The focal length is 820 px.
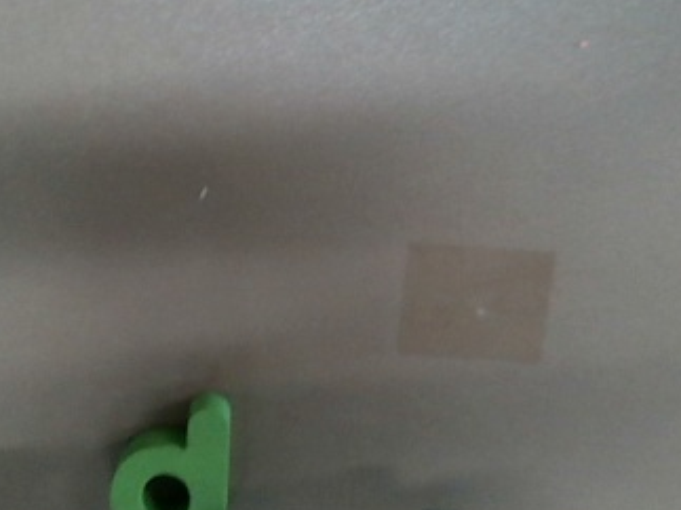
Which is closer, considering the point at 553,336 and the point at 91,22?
the point at 91,22

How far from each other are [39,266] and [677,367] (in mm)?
133

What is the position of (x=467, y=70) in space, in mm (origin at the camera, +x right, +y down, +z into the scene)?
(24, -35, 157)

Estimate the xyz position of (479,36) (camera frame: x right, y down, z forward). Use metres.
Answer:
(0.026, -0.041, 0.156)

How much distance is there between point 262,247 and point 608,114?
72 millimetres

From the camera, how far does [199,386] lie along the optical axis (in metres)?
0.169

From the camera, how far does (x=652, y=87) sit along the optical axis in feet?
0.529

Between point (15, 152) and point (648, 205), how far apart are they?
12.5 cm

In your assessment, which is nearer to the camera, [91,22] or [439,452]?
[91,22]

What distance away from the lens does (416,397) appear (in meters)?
0.173

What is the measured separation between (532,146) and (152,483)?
0.104m

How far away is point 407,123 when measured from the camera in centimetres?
15.9

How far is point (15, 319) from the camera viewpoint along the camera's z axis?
162 millimetres

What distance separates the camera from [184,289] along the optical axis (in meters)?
0.164

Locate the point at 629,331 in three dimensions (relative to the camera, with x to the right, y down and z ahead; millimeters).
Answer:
(58, 16, 173)

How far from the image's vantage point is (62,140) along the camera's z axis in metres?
0.154

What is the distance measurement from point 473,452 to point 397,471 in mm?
17

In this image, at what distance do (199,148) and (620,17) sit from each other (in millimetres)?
83

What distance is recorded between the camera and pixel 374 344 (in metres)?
0.170

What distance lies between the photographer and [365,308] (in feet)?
0.550
